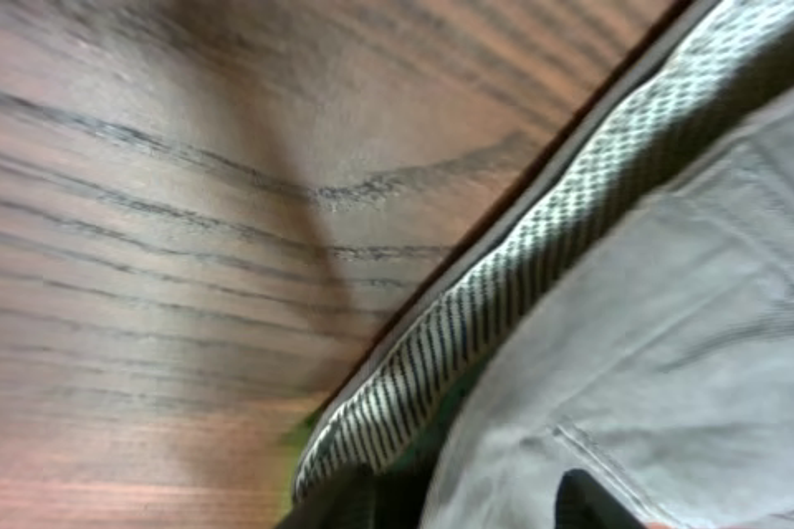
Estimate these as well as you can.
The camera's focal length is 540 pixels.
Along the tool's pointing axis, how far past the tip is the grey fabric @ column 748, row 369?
Roughly 34 millimetres ahead of the tips.
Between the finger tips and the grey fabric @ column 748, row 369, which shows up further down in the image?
In the image, the finger tips appear further down.
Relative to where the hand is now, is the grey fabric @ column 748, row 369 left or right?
Looks like right.
